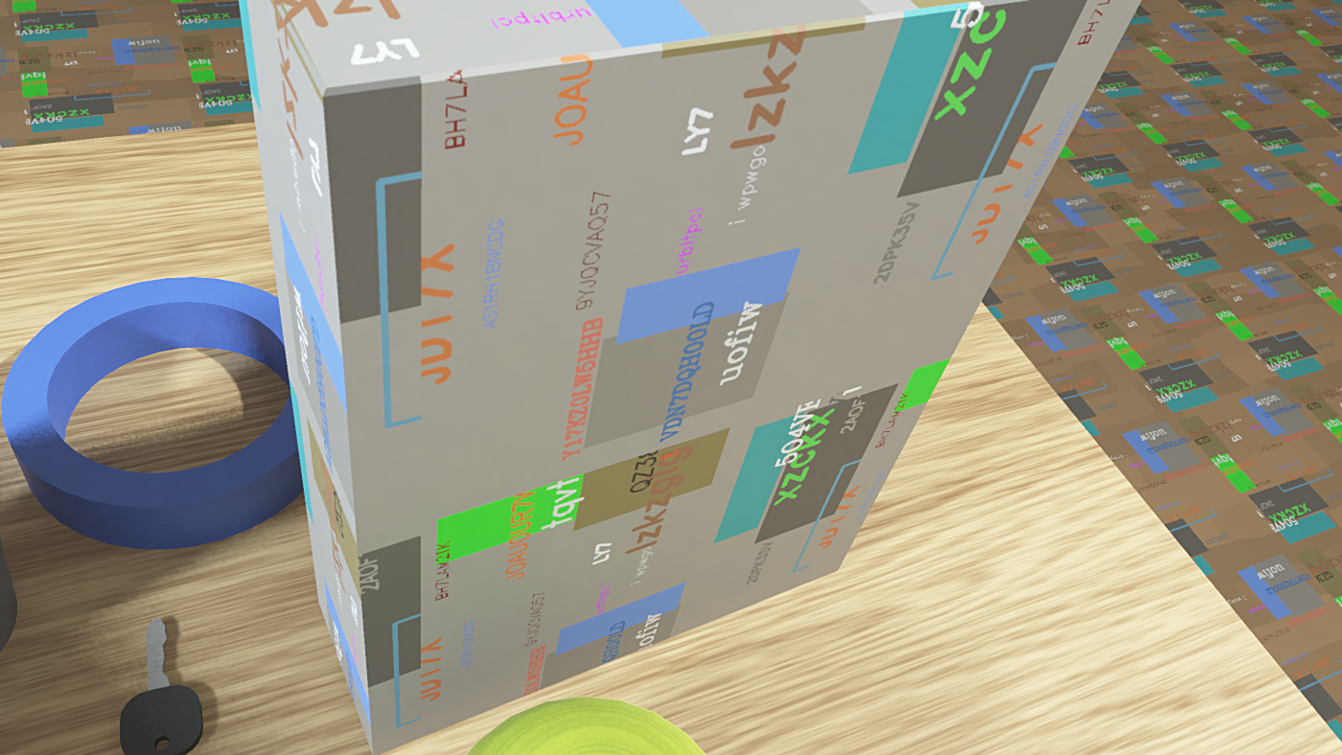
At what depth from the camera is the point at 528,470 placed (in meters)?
0.24

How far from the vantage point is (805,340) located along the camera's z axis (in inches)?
10.29

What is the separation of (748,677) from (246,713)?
15.4 cm

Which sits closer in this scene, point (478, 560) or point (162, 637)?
point (478, 560)

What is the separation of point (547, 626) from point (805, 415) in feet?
0.31

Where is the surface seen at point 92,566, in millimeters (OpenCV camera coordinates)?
(-182, 60, 342)

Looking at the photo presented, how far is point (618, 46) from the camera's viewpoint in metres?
0.17

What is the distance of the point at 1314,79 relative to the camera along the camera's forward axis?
6.976 ft

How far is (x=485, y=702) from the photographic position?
32.7 centimetres

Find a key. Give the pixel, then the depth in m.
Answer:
[160, 708], 0.314 m

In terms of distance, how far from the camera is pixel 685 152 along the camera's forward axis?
0.637 feet

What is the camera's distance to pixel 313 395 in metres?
0.23

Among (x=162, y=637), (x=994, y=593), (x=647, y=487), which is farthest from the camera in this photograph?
(x=994, y=593)

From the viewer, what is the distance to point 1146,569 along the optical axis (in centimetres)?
41.4

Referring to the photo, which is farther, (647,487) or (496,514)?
(647,487)

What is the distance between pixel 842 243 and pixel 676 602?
0.15 meters

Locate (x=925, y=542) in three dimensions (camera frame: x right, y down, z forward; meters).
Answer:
(0.095, 0.062, 0.405)

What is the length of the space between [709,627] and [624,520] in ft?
0.32
